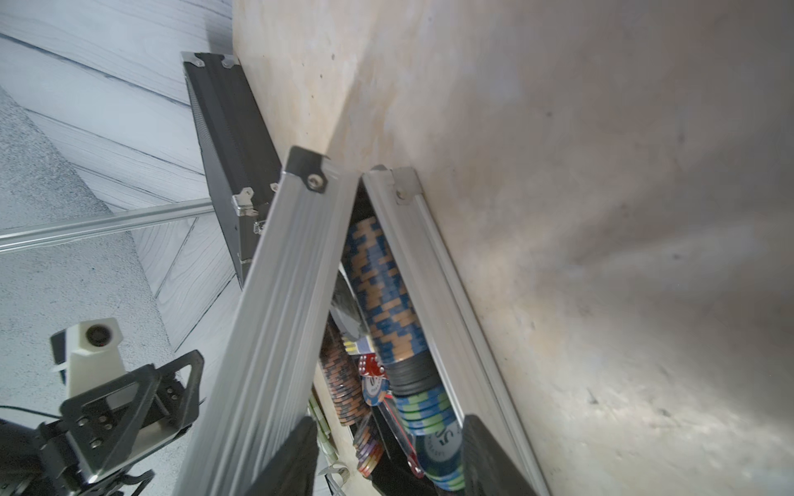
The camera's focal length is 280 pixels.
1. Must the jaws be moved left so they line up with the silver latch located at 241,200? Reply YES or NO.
YES.
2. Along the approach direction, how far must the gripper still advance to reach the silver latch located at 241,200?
About 0.222 metres.
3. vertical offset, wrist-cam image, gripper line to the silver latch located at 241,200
Up: 0.007 metres.
